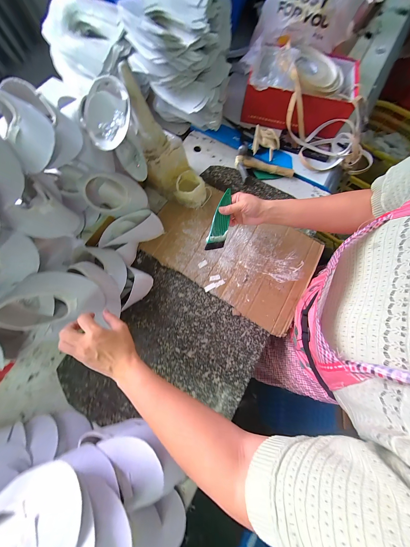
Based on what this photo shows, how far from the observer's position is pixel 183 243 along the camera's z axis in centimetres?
50.7

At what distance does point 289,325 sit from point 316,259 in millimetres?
187

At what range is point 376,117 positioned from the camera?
125.6 cm

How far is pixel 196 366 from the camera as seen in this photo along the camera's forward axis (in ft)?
1.459

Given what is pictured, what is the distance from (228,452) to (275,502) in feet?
0.195

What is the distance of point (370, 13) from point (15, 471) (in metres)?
1.400

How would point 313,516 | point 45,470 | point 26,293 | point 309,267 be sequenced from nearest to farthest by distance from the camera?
point 313,516
point 45,470
point 26,293
point 309,267

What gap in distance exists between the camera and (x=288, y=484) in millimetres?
166

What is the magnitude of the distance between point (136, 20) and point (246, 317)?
0.724m

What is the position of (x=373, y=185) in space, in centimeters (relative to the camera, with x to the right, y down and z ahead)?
(28.7, -15.0, 32.9)

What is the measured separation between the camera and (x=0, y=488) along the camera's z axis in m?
0.321

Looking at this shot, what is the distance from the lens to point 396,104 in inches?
48.70

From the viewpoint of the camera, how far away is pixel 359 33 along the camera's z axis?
59.5cm

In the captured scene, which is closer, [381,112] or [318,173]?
[318,173]

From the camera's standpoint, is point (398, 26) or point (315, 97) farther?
point (398, 26)

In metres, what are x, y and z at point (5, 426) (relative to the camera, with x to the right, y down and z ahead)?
(-0.412, 0.314, 0.406)

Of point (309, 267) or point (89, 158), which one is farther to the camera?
point (309, 267)

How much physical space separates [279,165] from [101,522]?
0.819 meters

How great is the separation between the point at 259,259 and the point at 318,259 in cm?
15.4

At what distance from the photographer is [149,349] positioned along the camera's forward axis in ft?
1.475

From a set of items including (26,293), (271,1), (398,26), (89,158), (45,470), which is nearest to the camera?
(45,470)

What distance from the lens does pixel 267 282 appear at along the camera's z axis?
0.489m

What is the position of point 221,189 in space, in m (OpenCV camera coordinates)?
(0.048, -0.246, 0.563)
